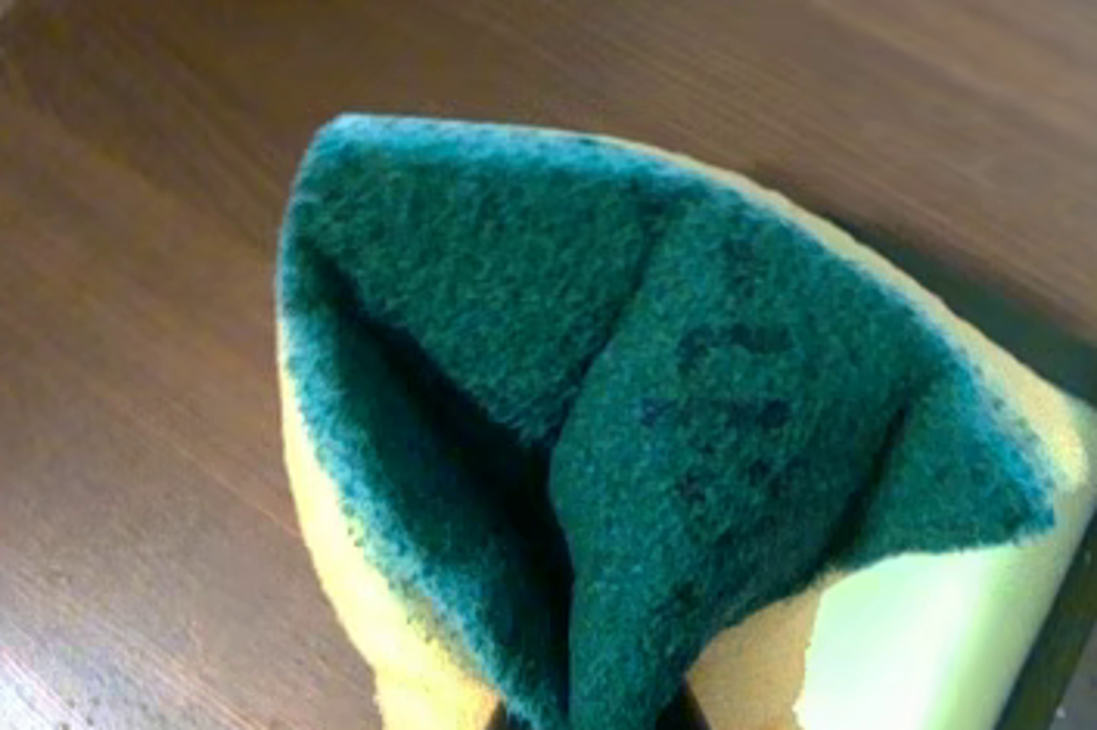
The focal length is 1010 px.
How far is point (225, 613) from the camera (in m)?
0.439
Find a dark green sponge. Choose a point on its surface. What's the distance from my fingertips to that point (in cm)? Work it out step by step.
Where the fingertips would meet: pixel (598, 719), depth: about 9.5 cm
Dark green sponge: pixel (644, 417), depth: about 8.5 cm
Ahead = object depth - fingertip depth = 8.5 - 9.5 = -1.0 cm
Right of the fingertips: about 0.4 cm
Down from the fingertips: about -2.9 cm
Total distance = sqrt(ahead^2 + right^2 + down^2) = sqrt((-1.0)^2 + 0.4^2 + (-2.9)^2) = 3.1 cm
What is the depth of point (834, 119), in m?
0.521
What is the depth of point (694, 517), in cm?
8.3
